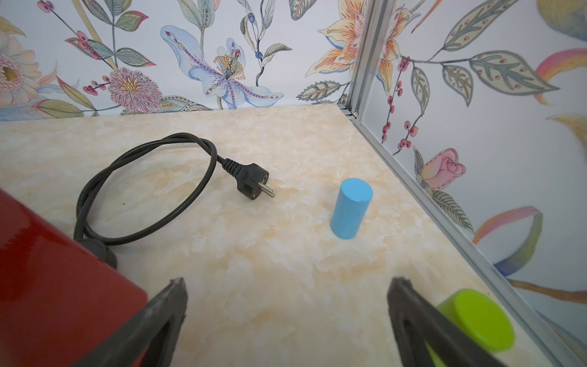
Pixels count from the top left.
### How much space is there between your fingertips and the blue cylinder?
approximately 12 centimeters

